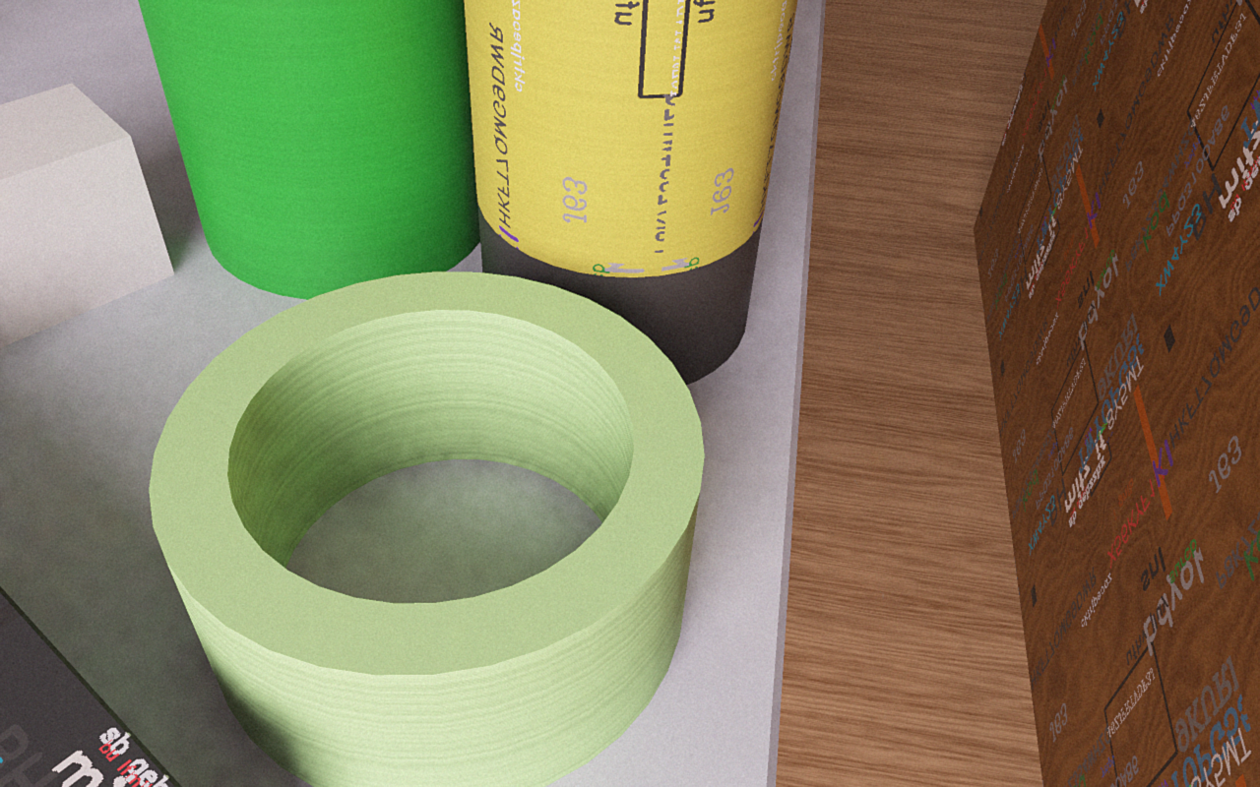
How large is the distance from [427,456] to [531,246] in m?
0.057

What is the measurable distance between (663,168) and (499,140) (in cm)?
3.9

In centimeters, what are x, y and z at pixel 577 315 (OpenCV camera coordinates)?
(-1.1, -1.7, 23.2)

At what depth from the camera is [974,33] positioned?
1.822m

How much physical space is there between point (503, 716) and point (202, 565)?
0.187 feet

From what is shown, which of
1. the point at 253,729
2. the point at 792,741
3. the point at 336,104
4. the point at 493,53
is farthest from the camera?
the point at 792,741

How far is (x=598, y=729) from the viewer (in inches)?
7.99

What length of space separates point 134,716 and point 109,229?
0.460 ft

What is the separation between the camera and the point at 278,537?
9.13 inches

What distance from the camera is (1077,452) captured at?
2.894 feet

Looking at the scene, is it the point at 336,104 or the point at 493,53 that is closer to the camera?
the point at 493,53

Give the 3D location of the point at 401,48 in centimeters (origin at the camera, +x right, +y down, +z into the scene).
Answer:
(-5.6, -8.5, 26.3)

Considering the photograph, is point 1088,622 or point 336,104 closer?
point 336,104

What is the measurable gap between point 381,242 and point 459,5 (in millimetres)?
67

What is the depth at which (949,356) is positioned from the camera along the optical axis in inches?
47.99

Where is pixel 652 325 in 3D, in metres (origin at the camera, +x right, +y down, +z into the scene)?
(0.006, -0.017, 0.267)

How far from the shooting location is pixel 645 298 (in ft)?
0.854

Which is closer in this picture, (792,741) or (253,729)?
(253,729)

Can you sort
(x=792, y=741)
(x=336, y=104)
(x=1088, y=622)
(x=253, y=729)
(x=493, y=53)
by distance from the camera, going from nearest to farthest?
1. (x=253, y=729)
2. (x=493, y=53)
3. (x=336, y=104)
4. (x=1088, y=622)
5. (x=792, y=741)

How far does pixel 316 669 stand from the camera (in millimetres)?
168

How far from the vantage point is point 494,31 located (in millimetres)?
226

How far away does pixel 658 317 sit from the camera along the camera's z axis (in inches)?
10.44

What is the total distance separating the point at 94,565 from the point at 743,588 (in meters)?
0.145
